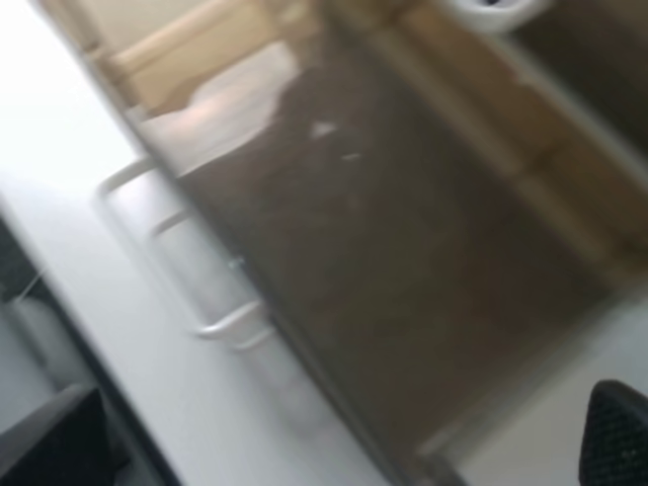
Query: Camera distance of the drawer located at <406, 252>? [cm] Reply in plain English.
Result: Relative to the camera, the drawer located at <406, 252> sits at a depth of 44 centimetres.
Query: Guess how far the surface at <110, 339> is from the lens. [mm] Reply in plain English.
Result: Along the camera's viewing axis, the surface at <110, 339> is 424 millimetres out.
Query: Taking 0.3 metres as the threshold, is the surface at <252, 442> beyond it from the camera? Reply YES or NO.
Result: YES
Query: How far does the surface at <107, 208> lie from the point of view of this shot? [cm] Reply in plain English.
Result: The camera sees the surface at <107, 208> at a depth of 45 centimetres.
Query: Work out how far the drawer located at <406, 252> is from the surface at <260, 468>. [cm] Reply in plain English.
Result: The distance from the drawer located at <406, 252> to the surface at <260, 468> is 18 centimetres.
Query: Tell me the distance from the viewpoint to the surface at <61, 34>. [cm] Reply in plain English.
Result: The depth of the surface at <61, 34> is 49 centimetres.
